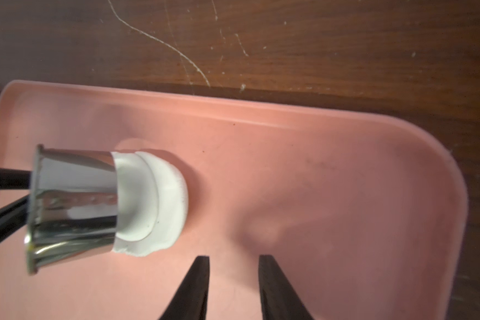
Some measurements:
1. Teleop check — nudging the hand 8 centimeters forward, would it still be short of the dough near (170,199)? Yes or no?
no
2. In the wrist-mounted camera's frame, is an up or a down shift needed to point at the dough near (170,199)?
Up, toward the dough near (170,199).
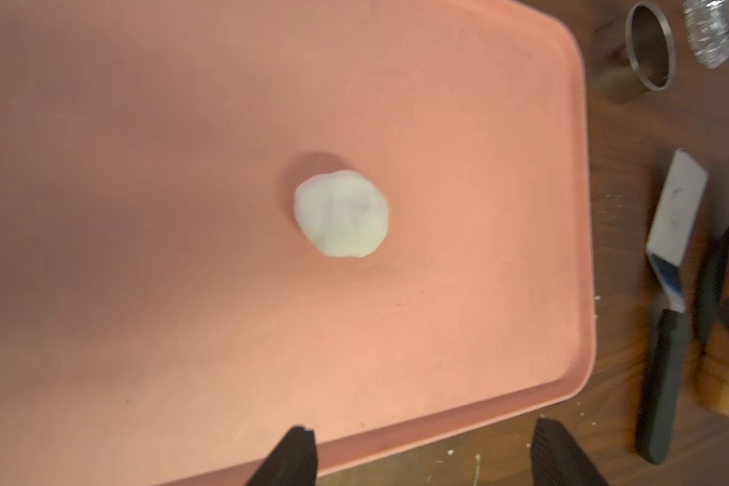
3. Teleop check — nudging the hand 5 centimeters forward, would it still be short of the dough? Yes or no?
yes
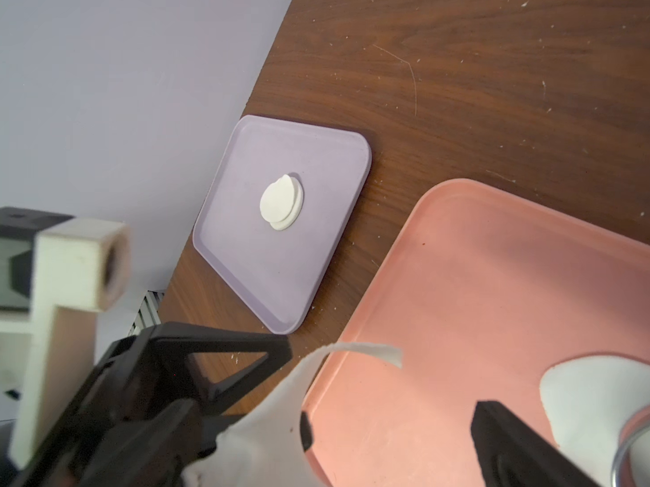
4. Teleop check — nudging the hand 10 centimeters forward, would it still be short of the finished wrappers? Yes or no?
yes
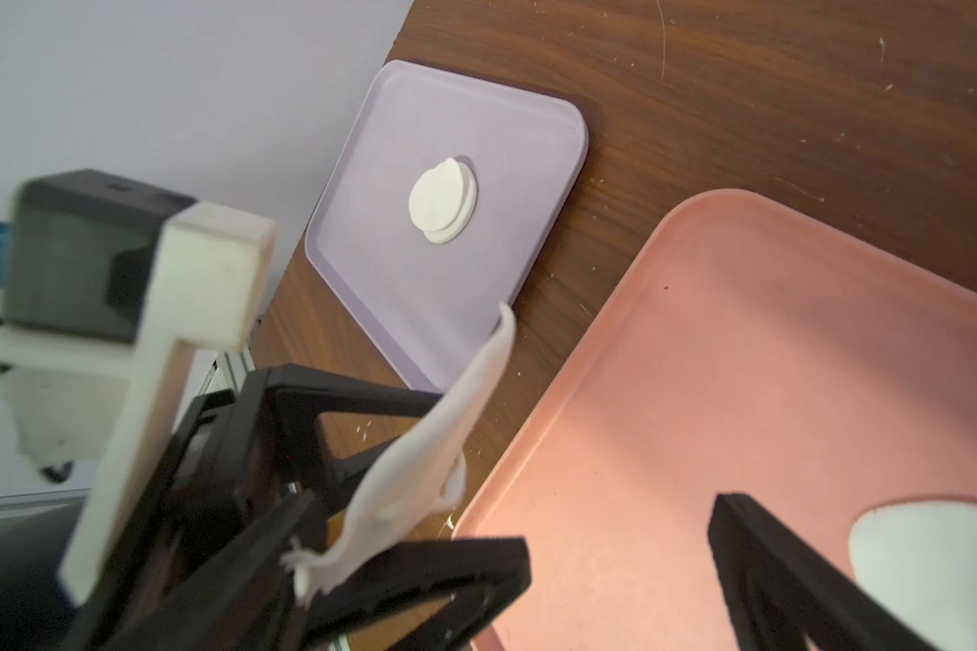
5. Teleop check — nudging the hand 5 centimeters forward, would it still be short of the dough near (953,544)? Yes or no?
no
